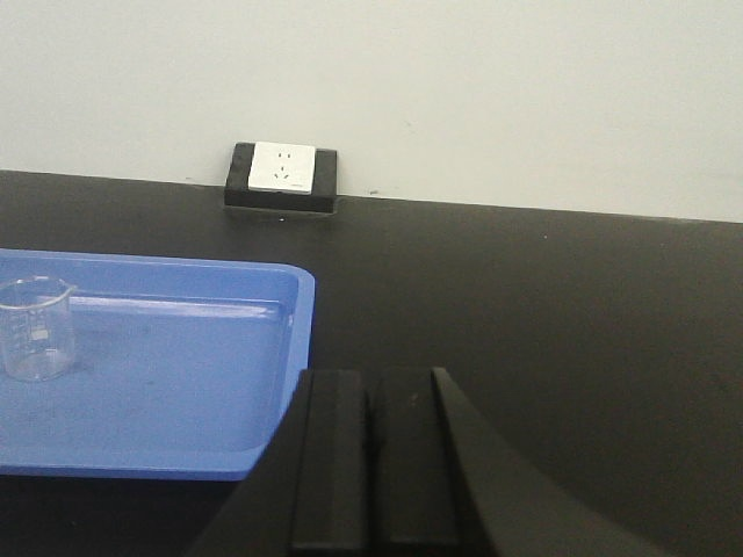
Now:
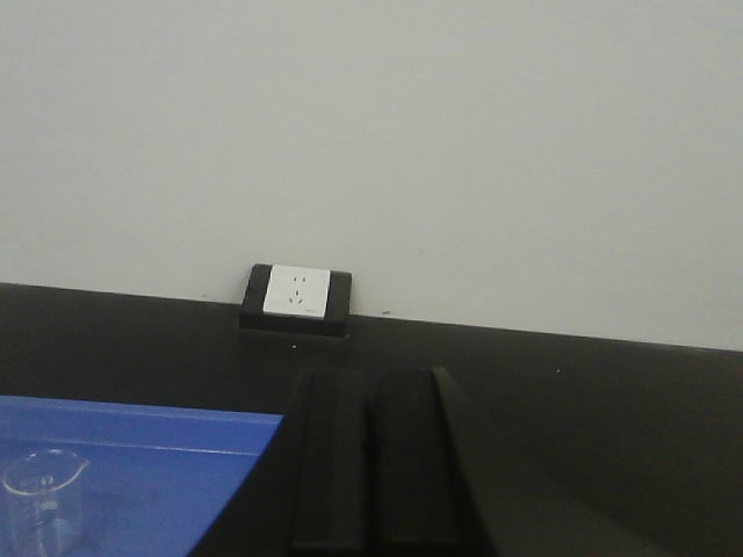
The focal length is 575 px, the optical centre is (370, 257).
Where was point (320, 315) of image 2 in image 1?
[307, 189]
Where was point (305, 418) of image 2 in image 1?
on the gripper
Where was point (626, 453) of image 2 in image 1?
[610, 300]
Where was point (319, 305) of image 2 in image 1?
[306, 180]
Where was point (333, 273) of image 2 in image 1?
[319, 150]
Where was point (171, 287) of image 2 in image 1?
[153, 168]
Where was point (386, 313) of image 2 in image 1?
[373, 193]
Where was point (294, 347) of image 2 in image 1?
[281, 220]
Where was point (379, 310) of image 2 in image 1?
[366, 188]
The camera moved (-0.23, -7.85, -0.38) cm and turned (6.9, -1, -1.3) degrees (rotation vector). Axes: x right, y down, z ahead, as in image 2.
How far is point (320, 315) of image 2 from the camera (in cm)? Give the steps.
In image 1: (307, 189)
Lens distortion: small
Without the rotation = (307, 189) rotated by (-6.9, 1, 1.3) degrees = (318, 257)
Parallax in y = 257 - 315 = -58 px
Pixels from centre = 257 - 257 = 0 px
Depth = (focal length · move down - pixels from centre · move ahead) / parallax = (575 · (-7.85) - 0 · (-0.38)) / (-58) = (-4513.75 - 0) / (-58) = -4513.75 / (-58) = 77.8 cm
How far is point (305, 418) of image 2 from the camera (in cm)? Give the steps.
In image 1: it moves with the camera, so can't triangulate
Estimated depth ≈ 9.4 cm
